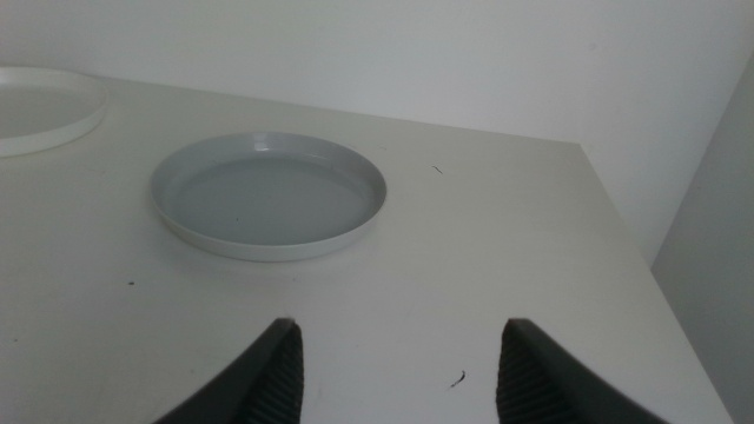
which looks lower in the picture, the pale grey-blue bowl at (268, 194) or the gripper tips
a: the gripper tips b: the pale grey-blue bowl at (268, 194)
a: the gripper tips
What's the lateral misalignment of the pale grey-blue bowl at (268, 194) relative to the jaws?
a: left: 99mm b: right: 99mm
a: left: 99mm
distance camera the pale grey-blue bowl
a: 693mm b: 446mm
b: 446mm
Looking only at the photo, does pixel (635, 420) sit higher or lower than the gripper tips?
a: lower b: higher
a: lower
